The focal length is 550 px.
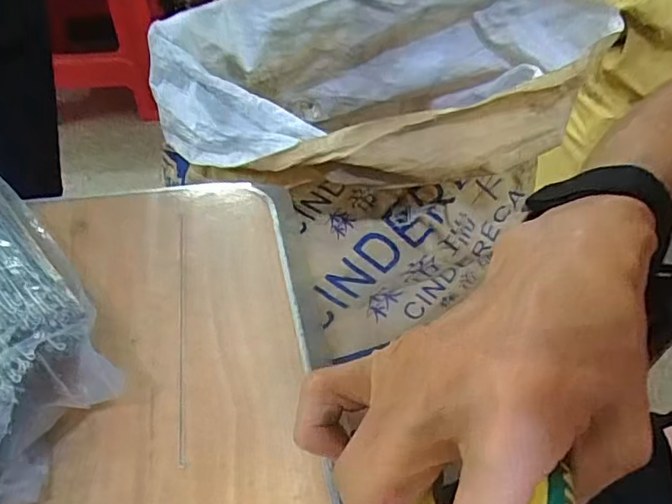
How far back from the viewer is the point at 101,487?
227mm

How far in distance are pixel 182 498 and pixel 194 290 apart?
118 mm

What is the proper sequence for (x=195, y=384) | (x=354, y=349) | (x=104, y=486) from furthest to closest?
(x=354, y=349), (x=195, y=384), (x=104, y=486)

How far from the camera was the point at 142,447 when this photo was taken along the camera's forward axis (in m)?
0.241

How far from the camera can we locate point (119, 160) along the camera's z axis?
55.68 inches

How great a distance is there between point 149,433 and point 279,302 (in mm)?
99

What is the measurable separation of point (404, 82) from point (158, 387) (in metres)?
0.512

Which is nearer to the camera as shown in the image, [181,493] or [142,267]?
[181,493]

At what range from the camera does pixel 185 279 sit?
0.314 metres

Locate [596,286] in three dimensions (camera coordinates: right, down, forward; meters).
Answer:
(0.089, 0.013, 0.194)

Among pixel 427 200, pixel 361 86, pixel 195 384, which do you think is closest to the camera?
pixel 195 384

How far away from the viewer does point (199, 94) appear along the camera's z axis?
438mm

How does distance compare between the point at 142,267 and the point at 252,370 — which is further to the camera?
the point at 142,267

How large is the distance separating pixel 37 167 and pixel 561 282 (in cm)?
72.2

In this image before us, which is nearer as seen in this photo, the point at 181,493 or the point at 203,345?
the point at 181,493

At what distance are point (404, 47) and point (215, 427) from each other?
51.9 centimetres

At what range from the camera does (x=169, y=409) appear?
0.837ft

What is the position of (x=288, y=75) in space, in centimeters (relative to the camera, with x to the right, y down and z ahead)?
(-5.6, -19.4, 63.2)

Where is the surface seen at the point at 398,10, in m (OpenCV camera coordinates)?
(0.061, -0.243, 0.587)

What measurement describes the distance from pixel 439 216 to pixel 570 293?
0.338 meters

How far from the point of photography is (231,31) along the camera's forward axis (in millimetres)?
535

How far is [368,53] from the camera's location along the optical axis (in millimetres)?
640

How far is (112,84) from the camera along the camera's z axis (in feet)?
4.644
